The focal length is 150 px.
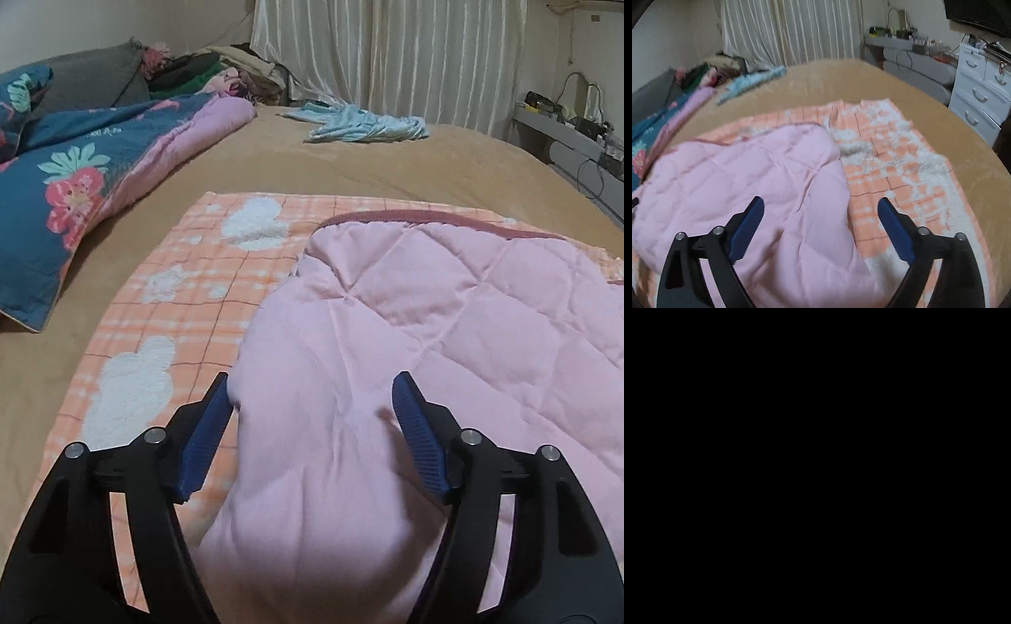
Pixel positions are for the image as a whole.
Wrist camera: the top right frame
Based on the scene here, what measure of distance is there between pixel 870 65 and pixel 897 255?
3.844ft

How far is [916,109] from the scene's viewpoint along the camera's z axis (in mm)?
402

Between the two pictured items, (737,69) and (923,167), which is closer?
(923,167)

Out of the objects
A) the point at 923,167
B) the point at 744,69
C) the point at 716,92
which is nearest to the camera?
the point at 923,167

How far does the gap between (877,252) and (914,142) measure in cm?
24.5

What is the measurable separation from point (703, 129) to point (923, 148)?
80.8 centimetres

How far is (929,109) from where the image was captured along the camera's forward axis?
40.1 centimetres

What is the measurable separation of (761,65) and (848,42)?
1.437 metres

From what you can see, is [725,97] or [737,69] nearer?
[725,97]

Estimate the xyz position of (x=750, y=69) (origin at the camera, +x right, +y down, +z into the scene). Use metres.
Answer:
(-1.121, -1.362, 1.982)

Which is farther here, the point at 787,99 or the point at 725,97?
the point at 725,97

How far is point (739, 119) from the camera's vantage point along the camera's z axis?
52.0 cm

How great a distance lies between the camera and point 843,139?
32.0 centimetres

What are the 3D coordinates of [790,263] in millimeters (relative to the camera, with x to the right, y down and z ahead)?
(-25, 87, 98)

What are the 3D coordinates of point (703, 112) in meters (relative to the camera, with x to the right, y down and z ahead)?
(-0.766, -0.273, 0.752)

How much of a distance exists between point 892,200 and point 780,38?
2548 mm

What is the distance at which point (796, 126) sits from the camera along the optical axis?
0.253 m

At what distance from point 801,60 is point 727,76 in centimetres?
118.3

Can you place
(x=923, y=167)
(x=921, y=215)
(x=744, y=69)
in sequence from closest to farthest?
(x=921, y=215) < (x=923, y=167) < (x=744, y=69)

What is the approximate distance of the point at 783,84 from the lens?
0.778m

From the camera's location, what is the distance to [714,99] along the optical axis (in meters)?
0.961

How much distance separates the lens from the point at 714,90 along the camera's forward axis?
110.5 centimetres

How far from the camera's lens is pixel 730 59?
1.606 m
